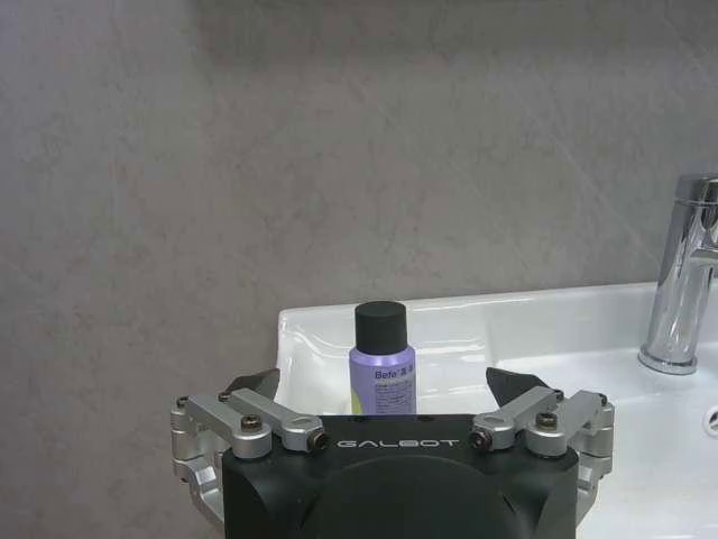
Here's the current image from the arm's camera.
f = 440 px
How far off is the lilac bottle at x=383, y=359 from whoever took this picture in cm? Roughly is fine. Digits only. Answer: 28
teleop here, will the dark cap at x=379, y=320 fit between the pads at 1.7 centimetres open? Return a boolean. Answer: False
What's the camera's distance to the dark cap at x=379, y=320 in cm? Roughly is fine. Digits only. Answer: 28
